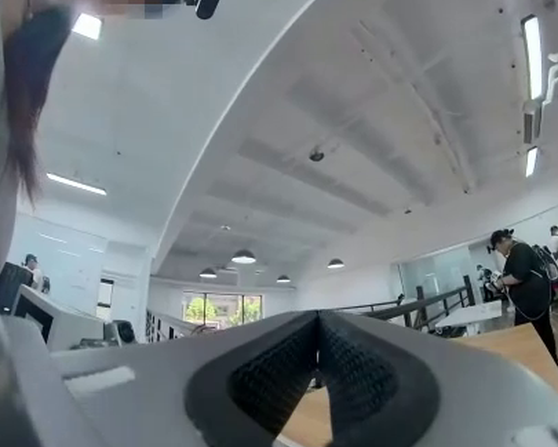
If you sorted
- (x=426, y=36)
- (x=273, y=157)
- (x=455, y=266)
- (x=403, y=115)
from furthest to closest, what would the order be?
(x=455, y=266) > (x=273, y=157) > (x=403, y=115) > (x=426, y=36)

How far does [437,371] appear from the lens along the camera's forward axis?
0.060 meters

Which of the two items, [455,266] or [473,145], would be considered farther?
[455,266]

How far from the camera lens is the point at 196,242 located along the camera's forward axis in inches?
265.90

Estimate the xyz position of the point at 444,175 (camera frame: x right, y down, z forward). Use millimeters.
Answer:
(3647, -1061, 3628)

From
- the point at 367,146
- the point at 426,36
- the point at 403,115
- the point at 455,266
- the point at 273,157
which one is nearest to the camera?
the point at 426,36

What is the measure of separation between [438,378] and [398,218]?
21.019ft

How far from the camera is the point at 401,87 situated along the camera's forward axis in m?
2.008

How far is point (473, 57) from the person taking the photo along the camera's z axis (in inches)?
52.72

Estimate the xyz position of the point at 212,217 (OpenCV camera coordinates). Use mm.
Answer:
(-1734, -154, 5490)

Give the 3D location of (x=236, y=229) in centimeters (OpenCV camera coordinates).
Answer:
(-124.4, 18.2, 613.1)

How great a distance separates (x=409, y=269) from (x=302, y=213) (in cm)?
372.8

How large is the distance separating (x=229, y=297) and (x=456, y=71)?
8056 mm

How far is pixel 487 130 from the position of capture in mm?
2243

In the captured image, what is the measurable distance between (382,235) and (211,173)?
5.539 meters

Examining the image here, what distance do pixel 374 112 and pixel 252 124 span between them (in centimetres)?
208.8

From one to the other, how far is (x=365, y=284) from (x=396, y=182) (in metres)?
3.363

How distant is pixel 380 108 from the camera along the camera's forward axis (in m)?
2.359

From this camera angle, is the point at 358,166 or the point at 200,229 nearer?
the point at 358,166

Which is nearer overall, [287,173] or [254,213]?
[287,173]

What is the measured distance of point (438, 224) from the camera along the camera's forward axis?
176.64 inches

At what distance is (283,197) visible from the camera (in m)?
4.851

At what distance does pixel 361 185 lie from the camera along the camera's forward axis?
4.346 m
